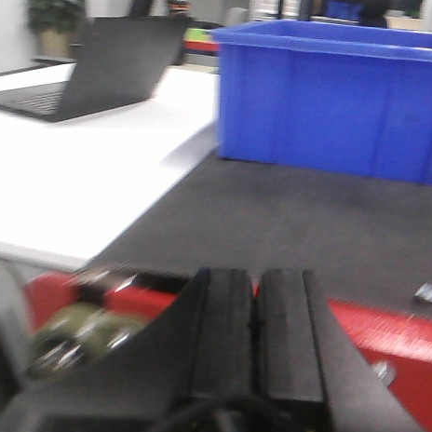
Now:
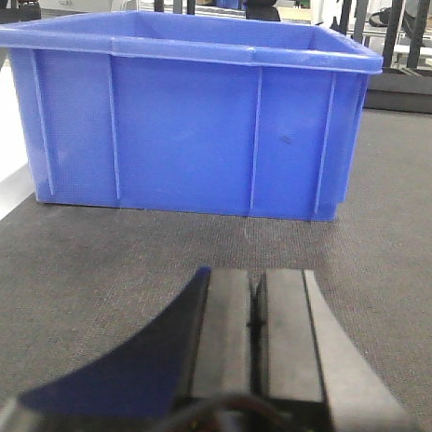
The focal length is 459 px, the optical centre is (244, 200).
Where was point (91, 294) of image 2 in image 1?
[272, 208]
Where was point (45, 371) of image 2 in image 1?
[256, 239]
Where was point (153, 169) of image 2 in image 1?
[306, 136]
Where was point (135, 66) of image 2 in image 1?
[305, 59]
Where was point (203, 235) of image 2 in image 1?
[341, 185]
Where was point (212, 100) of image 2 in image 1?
[358, 85]
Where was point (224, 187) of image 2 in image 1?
[358, 153]
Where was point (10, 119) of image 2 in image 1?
[176, 104]
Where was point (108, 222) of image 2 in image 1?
[271, 172]
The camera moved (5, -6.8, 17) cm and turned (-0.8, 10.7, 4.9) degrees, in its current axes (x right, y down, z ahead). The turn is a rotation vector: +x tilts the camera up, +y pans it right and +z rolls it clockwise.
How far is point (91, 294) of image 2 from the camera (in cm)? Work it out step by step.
In image 1: (272, 208)
Lens distortion: small
Corrected for the turn = (272, 208) rotated by (0.8, -10.7, -4.9) degrees = (186, 203)
Disparity in x = 186 − 91 = 95 px
Pixels from centre = 186 − 244 = -58 px
Depth = (focal length × move right − pixels from centre × move ahead) / disparity = (459 × 5 − (-58) × 17) / 95 = (2295 − (-986)) / 95 = 3281 / 95 = 34.5 cm
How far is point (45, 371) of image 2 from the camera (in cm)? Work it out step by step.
In image 1: (256, 239)
Lens distortion: small
Corrected for the turn = (256, 239) rotated by (0.8, -10.7, -4.9) degrees = (173, 235)
Disparity in y = 235 − 371 = -136 px
Pixels from centre = 235 − 200 = 35 px
Depth = (focal length × move down − pixels from centre × move ahead) / disparity = (459 × (-6.8) − 35 × 17) / (-136) = (-3121.2 − 595) / (-136) = -3716.2 / (-136) = 27.3 cm
